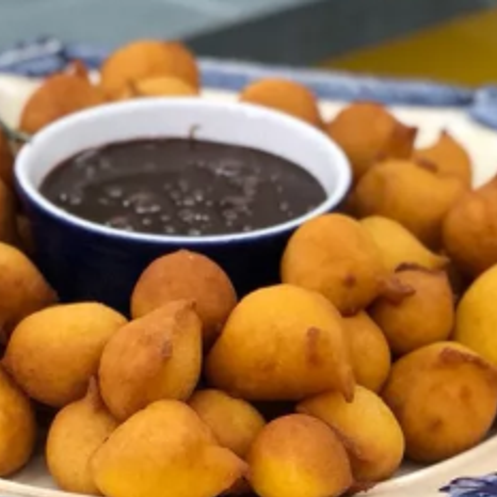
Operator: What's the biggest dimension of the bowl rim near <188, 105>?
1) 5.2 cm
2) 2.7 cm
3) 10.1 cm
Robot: 3) 10.1 cm
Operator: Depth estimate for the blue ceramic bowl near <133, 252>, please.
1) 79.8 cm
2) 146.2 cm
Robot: 1) 79.8 cm
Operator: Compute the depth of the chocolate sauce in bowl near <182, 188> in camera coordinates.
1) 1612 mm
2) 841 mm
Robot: 2) 841 mm
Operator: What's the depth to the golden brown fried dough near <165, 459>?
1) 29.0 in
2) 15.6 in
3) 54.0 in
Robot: 1) 29.0 in
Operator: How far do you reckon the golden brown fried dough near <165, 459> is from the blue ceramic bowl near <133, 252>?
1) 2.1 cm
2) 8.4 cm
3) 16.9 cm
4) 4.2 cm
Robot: 2) 8.4 cm
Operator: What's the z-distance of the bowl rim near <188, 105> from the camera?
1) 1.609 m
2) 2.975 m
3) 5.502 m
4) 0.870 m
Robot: 4) 0.870 m
